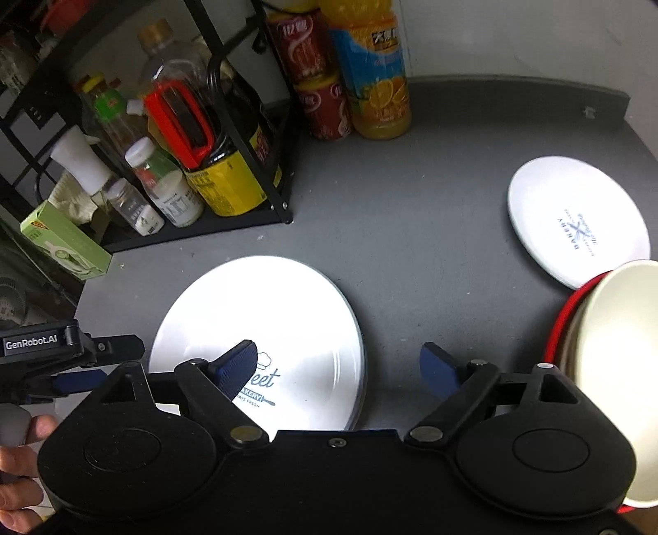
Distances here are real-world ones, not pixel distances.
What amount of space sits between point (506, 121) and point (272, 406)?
1.494 ft

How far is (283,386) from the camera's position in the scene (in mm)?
243

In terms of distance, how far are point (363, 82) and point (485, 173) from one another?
17.6 cm

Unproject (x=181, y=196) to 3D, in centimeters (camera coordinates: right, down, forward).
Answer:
(-19.8, -9.5, 34.3)

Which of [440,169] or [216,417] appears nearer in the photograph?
[216,417]

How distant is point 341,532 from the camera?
0.108 feet

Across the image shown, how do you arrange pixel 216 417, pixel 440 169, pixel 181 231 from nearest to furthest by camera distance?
pixel 216 417 → pixel 440 169 → pixel 181 231

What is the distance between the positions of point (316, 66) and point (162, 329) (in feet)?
1.122

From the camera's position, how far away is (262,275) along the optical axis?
0.902ft

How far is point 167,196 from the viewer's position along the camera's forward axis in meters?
0.329

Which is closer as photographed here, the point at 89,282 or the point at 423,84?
the point at 423,84

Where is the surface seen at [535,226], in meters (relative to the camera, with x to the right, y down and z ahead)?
(0.195, -0.045, 0.254)

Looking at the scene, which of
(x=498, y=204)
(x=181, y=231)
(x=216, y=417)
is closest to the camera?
(x=216, y=417)

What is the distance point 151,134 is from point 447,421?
388 millimetres

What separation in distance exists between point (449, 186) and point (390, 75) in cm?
14.6

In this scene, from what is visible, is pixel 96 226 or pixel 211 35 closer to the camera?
pixel 211 35

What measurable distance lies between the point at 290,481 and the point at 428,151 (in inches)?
14.94

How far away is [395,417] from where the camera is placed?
0.712 feet

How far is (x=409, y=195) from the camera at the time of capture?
0.321 metres

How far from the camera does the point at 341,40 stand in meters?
0.259

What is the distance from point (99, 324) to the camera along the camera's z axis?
0.350 meters

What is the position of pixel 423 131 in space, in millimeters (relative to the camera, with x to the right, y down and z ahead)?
(115, -189, 371)

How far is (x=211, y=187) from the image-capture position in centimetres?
29.4
